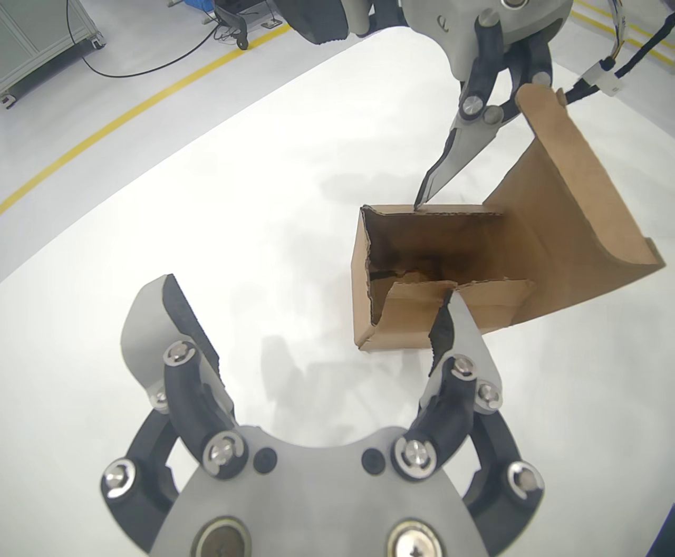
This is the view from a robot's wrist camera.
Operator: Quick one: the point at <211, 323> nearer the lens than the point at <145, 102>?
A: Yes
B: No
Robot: A
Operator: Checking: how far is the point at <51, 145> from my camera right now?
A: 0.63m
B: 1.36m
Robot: B
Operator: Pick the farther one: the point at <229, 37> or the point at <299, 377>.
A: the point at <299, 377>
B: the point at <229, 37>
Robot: B
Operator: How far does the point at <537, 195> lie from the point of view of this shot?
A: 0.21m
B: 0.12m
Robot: B
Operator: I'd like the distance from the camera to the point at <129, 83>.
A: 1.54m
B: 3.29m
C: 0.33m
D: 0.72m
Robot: A
